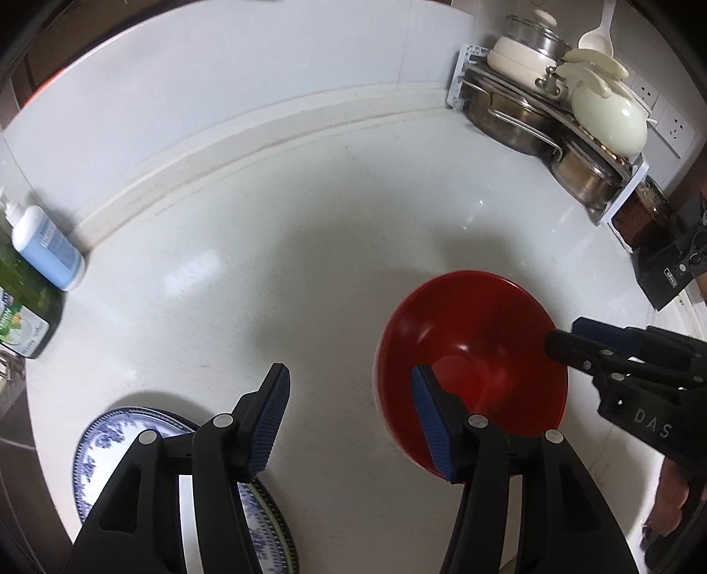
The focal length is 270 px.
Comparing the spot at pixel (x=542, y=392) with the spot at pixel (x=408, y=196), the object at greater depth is the spot at pixel (x=408, y=196).
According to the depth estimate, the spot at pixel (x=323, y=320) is 22 cm from the camera.
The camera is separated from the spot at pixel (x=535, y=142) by 36 cm.
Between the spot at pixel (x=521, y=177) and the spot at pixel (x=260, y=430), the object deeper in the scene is the spot at pixel (x=521, y=177).
